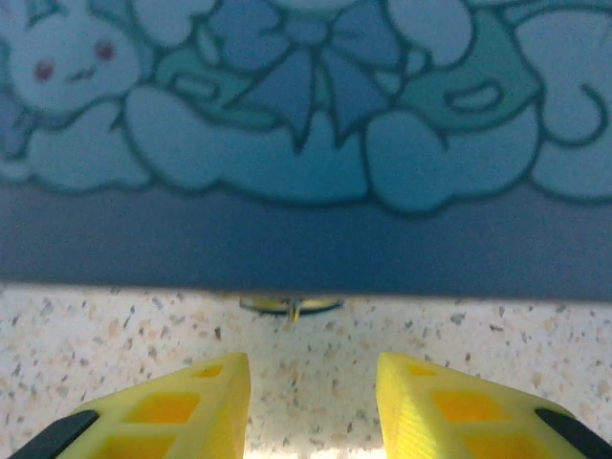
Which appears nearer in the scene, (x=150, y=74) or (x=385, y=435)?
(x=150, y=74)

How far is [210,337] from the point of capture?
111 mm

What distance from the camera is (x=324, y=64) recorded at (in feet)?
0.13

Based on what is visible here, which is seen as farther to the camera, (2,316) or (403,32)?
(2,316)

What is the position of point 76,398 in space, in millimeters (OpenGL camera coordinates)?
(-68, -49, -109)

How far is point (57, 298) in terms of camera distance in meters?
0.11

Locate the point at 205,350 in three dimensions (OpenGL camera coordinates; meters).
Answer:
(-0.030, -0.035, -0.111)

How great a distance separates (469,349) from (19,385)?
13.4 centimetres

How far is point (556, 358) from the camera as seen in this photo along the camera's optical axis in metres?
0.11

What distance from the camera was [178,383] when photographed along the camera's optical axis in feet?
0.24

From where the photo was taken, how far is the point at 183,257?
0.04m

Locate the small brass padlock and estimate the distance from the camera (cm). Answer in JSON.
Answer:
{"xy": [290, 306], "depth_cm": 11.1}

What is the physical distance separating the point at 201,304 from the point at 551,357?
106 mm

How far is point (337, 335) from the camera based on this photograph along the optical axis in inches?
4.39

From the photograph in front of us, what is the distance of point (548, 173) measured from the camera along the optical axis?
3.9 centimetres

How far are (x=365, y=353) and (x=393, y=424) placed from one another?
0.03 meters

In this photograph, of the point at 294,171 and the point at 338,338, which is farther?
the point at 338,338

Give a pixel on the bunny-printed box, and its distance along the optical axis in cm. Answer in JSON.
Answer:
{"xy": [306, 143], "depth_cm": 3.9}

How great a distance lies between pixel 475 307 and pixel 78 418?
103mm
